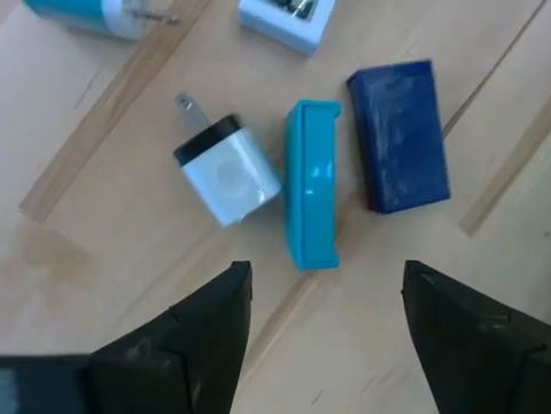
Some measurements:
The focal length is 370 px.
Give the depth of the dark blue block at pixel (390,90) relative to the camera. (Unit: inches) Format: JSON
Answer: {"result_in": 6.0}
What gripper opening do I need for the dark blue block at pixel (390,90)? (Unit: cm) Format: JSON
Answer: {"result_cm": 3.5}
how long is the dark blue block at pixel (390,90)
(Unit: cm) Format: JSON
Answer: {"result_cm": 6.0}
